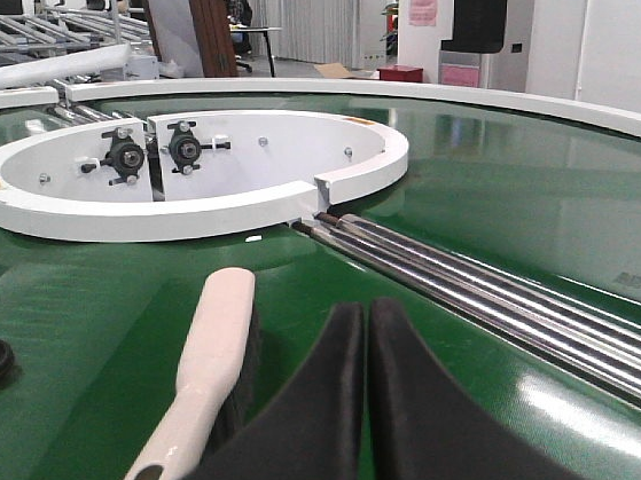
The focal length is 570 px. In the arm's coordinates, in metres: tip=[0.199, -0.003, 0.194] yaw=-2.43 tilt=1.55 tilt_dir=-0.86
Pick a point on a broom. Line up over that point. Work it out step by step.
Broom: at (206, 368)
Spot straight below the gripper: below the picture
Offset right in the picture ≈ -0.084 m
Offset up in the picture ≈ 0.162 m
Picture right, in the arm's axes = (cos(yaw), sin(yaw)) = (cos(-2.43), sin(-2.43)) = (-0.757, -0.653)
Picture up, in the arm's axes = (-sin(yaw), cos(yaw)) = (0.653, -0.757)
Move = offset right * picture right + offset up * picture up = -0.084 * (-0.757, -0.653) + 0.162 * (0.653, -0.757) = (0.169, -0.068) m
Goal = tip + move = (0.199, -0.003) + (0.169, -0.068) = (0.368, -0.071) m
Length of the move = sqrt(0.169^2 + (-0.068)^2) = 0.182 m
Lined up already (within 0.02 m)? 0.182 >= 0.02, so no
